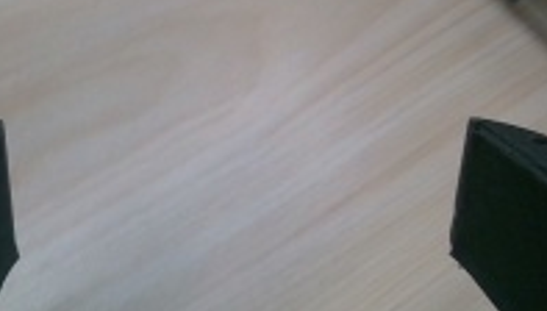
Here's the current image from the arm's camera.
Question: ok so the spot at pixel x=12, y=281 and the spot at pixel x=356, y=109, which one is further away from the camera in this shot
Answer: the spot at pixel x=356, y=109

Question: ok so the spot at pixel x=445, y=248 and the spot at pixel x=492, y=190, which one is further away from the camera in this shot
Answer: the spot at pixel x=445, y=248

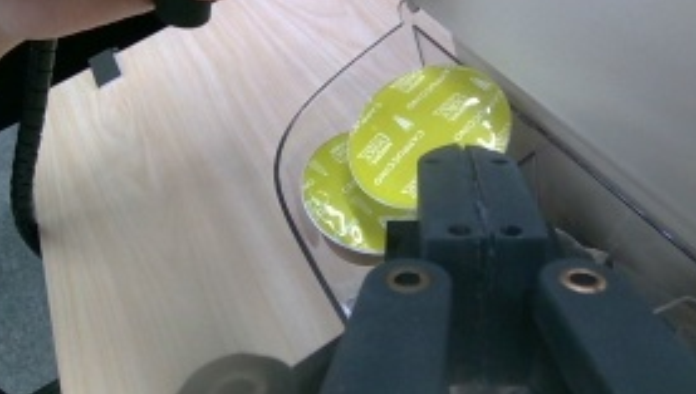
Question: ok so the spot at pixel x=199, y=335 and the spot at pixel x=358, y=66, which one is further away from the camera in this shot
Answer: the spot at pixel x=358, y=66

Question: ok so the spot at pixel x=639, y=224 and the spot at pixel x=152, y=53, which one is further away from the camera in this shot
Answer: the spot at pixel x=152, y=53

